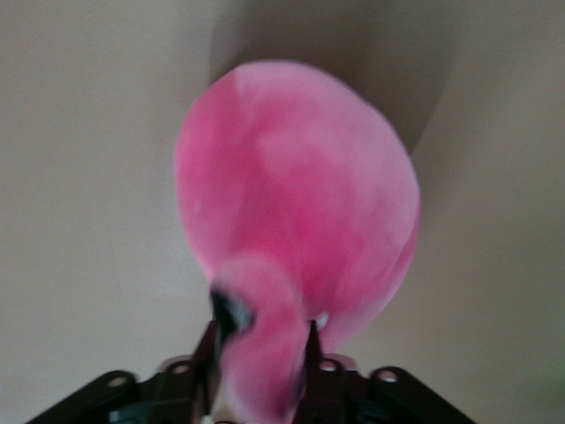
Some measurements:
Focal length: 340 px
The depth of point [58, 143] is 26.4 centimetres.
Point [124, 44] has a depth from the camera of 22.3 centimetres.
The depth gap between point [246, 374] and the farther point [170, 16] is 8.7 centimetres.
